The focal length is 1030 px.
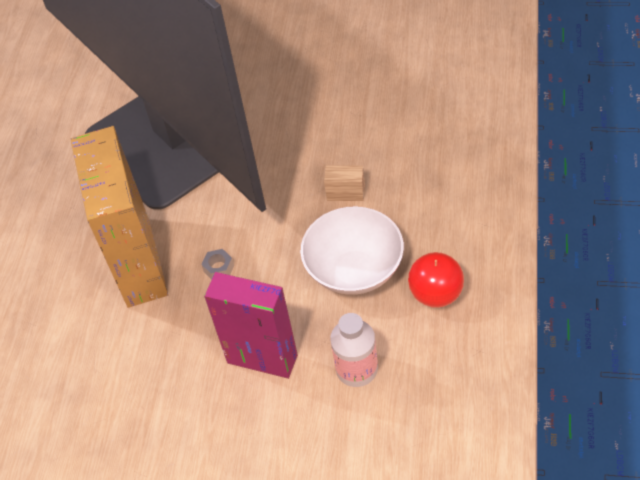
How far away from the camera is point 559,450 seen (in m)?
2.129

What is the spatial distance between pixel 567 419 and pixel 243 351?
1066 mm

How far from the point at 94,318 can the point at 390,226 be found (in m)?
0.432

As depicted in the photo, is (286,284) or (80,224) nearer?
(286,284)

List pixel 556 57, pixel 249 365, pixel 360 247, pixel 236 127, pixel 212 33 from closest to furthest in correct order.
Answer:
pixel 212 33
pixel 236 127
pixel 249 365
pixel 360 247
pixel 556 57

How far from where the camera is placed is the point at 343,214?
4.764ft

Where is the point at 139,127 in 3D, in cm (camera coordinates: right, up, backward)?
(-28.6, 17.8, -163.5)

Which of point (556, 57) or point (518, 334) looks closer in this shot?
point (518, 334)

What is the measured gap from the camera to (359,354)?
1.275 m

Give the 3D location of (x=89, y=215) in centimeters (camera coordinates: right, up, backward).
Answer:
(-28.7, 3.0, -128.4)

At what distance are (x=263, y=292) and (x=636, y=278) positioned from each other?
1.368m

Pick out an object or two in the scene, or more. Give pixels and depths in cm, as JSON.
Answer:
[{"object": "bowl", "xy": [352, 250], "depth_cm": 146.2}, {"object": "box", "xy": [252, 324], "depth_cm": 126.3}]

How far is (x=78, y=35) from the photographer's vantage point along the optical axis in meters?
1.613

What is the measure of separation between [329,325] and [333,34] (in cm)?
57.0

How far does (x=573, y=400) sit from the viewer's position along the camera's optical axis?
2.192 metres

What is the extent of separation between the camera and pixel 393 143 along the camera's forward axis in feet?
5.178

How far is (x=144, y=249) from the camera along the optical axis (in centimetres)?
135.7

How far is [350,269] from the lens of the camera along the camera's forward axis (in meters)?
1.443
